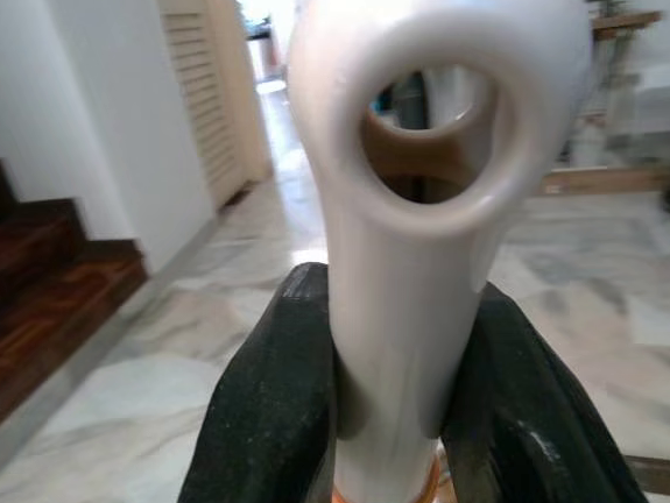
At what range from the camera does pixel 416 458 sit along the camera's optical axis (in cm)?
8.8

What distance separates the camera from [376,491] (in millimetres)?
91

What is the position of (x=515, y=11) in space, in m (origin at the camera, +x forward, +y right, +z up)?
(0.060, 0.023, 0.031)

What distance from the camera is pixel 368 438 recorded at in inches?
3.03

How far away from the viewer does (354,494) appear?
9.2 cm

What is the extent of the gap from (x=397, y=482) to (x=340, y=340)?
0.043 metres

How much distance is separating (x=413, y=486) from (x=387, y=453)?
0.023m

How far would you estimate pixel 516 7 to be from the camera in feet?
0.195

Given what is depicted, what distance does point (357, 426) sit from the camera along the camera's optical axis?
75 millimetres

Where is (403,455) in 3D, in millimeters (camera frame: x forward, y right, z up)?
(84, 12, -36)

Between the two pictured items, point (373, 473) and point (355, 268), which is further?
point (373, 473)

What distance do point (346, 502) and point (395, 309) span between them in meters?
0.056

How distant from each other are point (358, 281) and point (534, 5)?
0.138 feet

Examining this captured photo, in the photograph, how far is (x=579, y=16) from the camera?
78mm

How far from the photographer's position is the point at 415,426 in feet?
0.254

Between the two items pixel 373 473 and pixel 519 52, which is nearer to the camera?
pixel 519 52

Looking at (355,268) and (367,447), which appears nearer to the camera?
(355,268)
